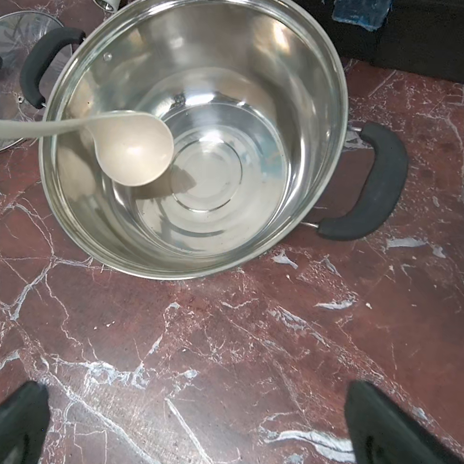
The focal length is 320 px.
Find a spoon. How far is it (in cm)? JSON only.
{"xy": [132, 139], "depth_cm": 34.2}
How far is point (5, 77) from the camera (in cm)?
49.4
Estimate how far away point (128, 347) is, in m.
0.338
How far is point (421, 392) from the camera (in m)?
0.271
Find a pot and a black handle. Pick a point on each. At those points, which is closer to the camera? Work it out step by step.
Pot: pixel (214, 56), depth ~ 33.4 cm
Black handle: pixel (384, 184), depth ~ 20.5 cm
Compare the depths: 20.5 < 33.4
Closer to the camera: black handle
